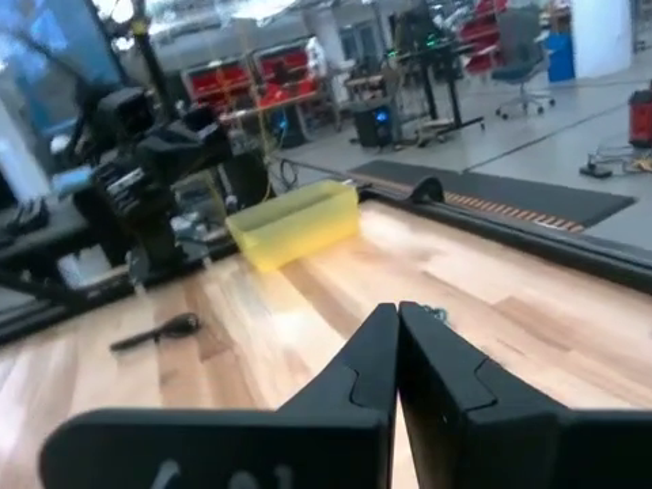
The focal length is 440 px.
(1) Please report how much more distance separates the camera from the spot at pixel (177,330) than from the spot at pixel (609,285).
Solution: Approx. 0.15 meters
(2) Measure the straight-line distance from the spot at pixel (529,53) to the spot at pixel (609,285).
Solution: Approx. 4.59 meters
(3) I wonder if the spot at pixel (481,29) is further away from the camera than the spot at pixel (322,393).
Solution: Yes
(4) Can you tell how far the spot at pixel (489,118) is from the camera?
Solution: Approx. 4.58 meters
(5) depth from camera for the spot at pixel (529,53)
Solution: Approx. 4.18 meters
